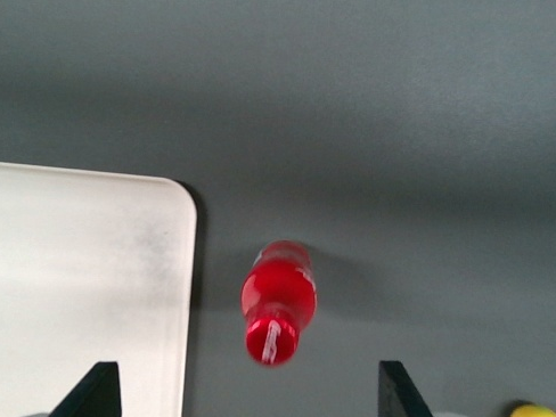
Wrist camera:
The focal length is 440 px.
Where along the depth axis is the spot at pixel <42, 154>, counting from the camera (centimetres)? 40.1 centimetres
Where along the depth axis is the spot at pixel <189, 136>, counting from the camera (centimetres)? 39.7 centimetres
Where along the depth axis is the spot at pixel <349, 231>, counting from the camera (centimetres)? 40.1 centimetres
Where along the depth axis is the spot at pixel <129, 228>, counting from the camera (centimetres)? 40.3 centimetres
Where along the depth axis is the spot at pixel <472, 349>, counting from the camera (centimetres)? 40.7 centimetres
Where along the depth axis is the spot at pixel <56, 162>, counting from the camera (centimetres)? 40.1 centimetres
